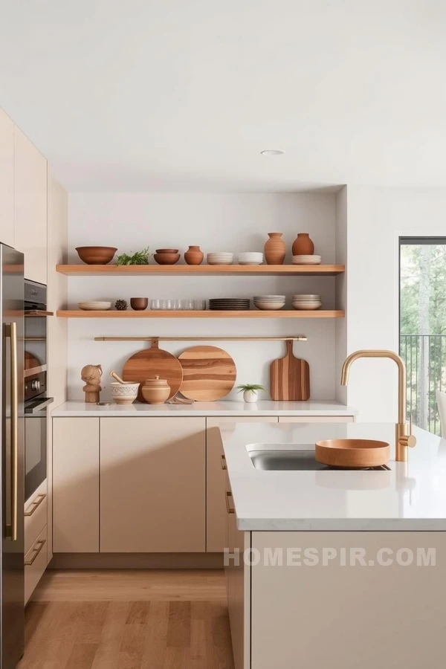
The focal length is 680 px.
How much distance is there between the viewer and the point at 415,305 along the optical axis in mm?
4812

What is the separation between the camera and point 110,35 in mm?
2250

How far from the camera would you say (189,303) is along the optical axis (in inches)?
180

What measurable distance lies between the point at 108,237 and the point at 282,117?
201 centimetres

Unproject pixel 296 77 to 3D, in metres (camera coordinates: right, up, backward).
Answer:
(0.29, 1.00, -2.62)

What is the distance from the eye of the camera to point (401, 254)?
483cm

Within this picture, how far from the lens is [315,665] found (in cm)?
174

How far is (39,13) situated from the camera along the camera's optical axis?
82.3 inches

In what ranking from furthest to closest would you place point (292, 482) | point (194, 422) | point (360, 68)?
point (194, 422) > point (360, 68) > point (292, 482)

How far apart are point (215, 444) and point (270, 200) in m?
1.81

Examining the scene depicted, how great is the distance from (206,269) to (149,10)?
8.08ft

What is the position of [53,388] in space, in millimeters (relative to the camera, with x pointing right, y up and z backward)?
(-1052, -334, -4188)

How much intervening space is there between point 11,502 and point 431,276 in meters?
3.35

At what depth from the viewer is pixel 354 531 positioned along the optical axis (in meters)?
1.73

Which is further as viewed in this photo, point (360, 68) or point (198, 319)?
point (198, 319)

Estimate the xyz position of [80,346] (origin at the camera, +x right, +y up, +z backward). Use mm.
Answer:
(-1008, -82, -4789)

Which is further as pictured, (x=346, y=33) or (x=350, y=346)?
(x=350, y=346)

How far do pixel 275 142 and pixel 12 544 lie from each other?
2312mm

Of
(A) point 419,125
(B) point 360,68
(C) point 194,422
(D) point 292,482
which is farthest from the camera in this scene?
(C) point 194,422

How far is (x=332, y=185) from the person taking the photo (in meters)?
4.58

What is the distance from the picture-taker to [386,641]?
5.70ft

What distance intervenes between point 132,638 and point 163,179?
2702 millimetres
